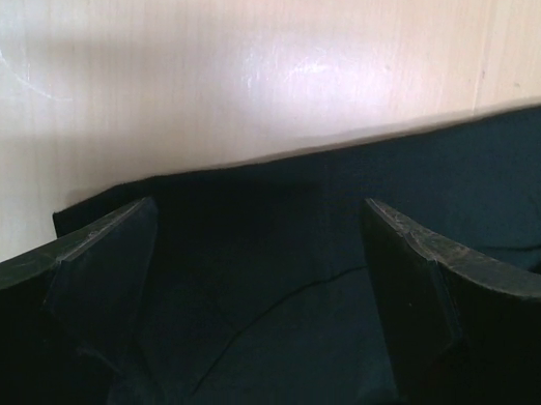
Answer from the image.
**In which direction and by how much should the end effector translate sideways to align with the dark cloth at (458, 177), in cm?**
9.5 cm to the right

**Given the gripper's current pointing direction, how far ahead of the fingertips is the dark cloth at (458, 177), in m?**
0.035 m

